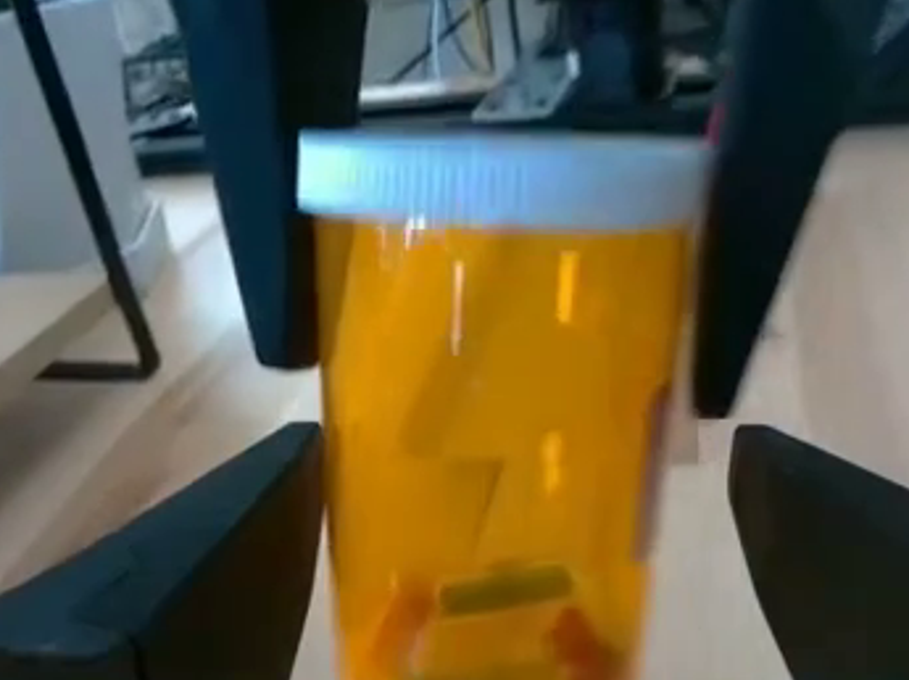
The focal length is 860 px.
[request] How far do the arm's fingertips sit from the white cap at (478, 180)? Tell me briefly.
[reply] The gap from the gripper tips to the white cap at (478, 180) is around 46 mm.
